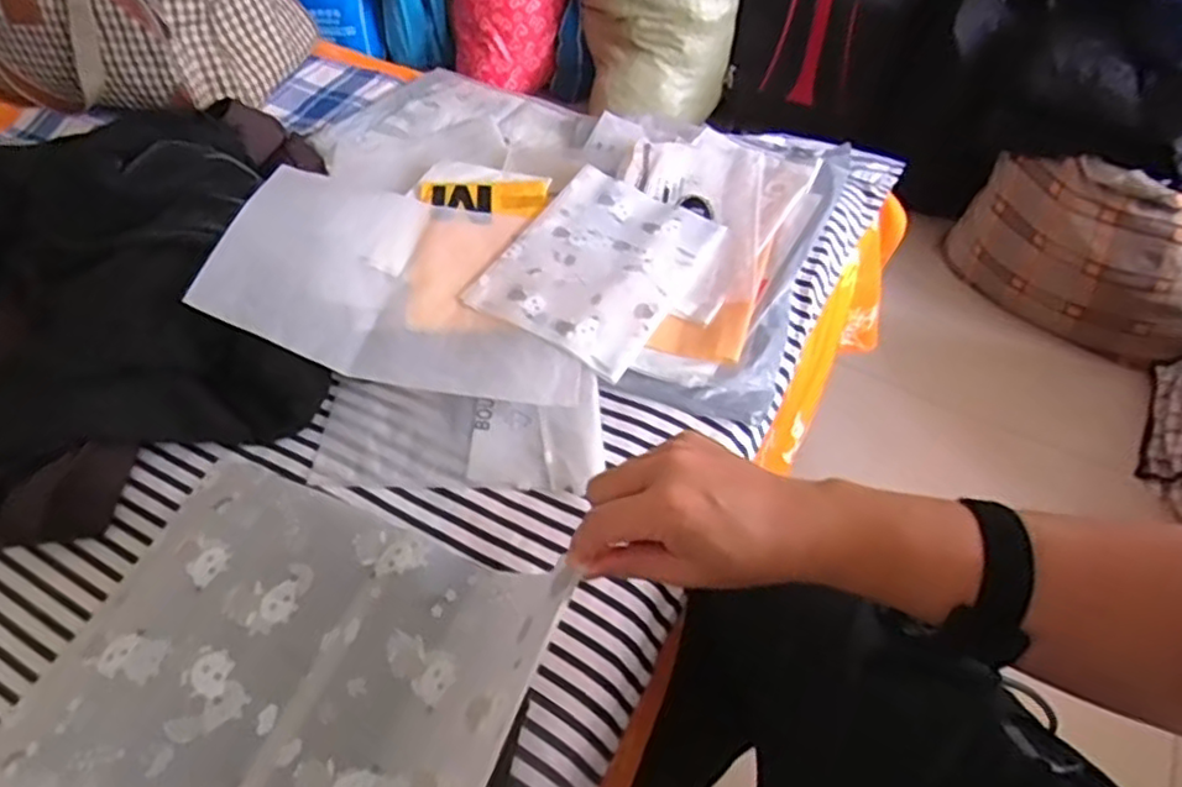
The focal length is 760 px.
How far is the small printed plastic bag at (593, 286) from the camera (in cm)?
87.0
